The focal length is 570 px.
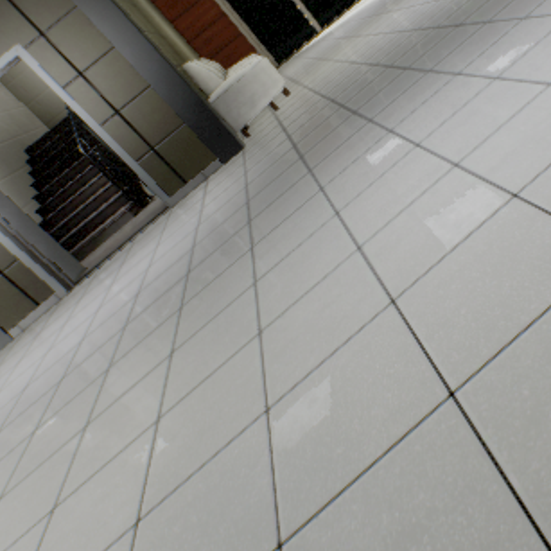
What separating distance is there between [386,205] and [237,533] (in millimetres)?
1304

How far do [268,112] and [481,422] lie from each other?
6602mm

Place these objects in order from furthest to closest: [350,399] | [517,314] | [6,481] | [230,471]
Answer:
[6,481] → [230,471] → [350,399] → [517,314]

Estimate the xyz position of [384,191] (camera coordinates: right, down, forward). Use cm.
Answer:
(49, -38, 247)

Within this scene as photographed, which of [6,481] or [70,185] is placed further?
[70,185]

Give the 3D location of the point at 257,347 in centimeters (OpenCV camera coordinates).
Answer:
(-5, 25, 225)

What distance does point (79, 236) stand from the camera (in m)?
8.62

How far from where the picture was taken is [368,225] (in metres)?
2.33

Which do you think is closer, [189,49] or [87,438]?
[87,438]

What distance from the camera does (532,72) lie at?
2.24 metres

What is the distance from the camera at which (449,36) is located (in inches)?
146

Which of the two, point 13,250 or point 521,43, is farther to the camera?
point 13,250

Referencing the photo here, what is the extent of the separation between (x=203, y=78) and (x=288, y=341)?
5627mm

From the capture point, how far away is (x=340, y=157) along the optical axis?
11.1 feet

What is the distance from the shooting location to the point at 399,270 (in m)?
1.88

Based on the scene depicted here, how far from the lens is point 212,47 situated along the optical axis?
11602 millimetres

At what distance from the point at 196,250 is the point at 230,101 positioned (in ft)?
9.68

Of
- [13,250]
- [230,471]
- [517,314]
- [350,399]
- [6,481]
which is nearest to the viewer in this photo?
[517,314]

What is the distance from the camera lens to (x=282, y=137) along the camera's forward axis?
521 centimetres

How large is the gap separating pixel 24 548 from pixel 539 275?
2.09 m

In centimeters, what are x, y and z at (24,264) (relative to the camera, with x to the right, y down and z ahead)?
(-255, -20, 664)

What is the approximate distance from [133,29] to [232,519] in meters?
5.33

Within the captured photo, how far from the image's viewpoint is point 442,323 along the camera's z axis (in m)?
1.51
